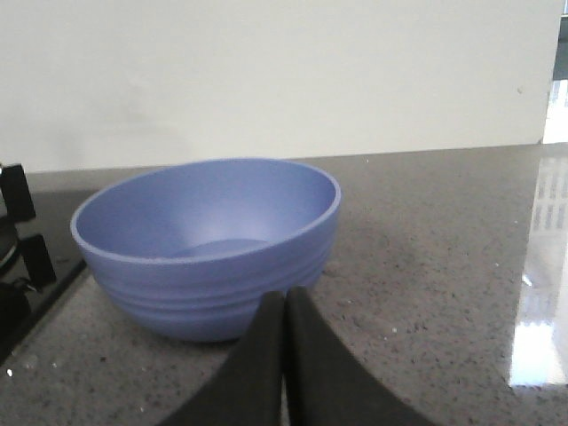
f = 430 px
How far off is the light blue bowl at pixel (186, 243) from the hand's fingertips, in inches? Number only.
8.4
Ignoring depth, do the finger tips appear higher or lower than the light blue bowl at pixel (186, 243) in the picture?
lower
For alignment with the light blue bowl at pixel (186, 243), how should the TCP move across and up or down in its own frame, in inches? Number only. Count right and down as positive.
(-2.8, 2.7)
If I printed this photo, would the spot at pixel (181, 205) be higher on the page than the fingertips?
yes
